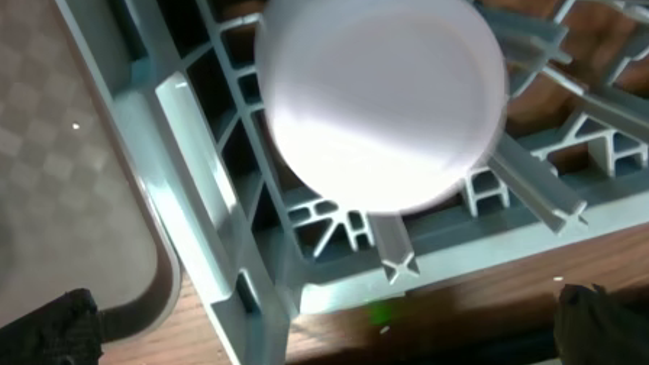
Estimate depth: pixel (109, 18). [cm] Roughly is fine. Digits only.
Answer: 12
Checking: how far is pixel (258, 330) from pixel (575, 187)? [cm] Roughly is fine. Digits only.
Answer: 17
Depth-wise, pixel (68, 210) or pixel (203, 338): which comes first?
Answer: pixel (68, 210)
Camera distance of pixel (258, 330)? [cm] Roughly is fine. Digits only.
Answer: 16
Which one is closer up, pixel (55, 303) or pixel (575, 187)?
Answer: pixel (55, 303)
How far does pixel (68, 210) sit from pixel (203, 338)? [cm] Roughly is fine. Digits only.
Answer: 10
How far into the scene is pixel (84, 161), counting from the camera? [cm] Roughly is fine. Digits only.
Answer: 22
